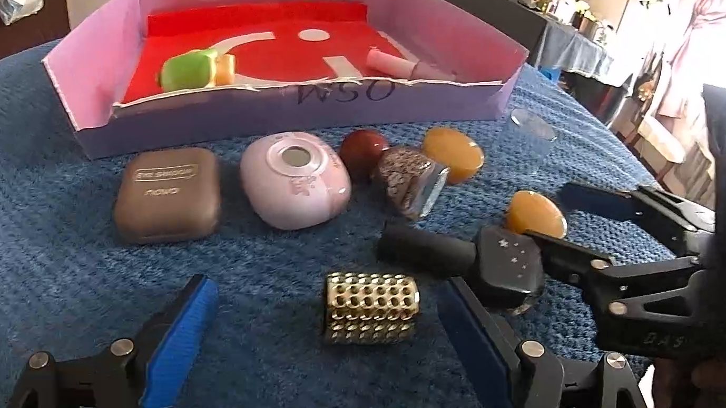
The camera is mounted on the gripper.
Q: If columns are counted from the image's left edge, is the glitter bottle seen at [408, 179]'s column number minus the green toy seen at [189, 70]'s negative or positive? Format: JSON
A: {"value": "positive"}
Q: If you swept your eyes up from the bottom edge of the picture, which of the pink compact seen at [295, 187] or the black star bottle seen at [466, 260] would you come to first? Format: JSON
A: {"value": "the black star bottle"}
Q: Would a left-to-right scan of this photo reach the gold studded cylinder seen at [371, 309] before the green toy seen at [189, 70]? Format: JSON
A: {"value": "no"}
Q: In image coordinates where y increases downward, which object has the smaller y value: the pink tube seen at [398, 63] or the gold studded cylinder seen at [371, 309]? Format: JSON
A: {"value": "the pink tube"}
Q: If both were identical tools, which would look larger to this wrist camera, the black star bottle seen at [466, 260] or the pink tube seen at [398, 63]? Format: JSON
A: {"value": "the black star bottle"}
